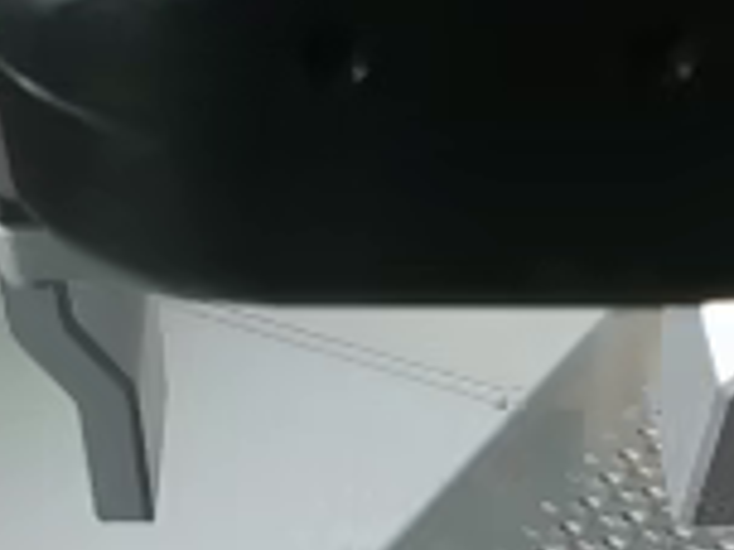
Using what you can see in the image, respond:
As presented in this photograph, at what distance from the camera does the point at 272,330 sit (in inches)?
80.26

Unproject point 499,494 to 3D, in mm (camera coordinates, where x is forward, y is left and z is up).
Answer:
(650, -59, -98)

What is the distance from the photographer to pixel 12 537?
5.501ft

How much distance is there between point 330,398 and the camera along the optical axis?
1.886m

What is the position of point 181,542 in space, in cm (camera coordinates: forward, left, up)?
(164.6, 21.2, -30.5)

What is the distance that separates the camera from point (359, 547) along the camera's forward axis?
161.9 centimetres

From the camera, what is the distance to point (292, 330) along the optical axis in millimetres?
2014

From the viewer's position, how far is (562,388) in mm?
718

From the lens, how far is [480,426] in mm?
1814

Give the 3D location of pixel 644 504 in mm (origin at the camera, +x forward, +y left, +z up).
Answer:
(638, -121, -100)

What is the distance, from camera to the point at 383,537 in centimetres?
163.4

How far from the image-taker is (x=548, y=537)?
622mm
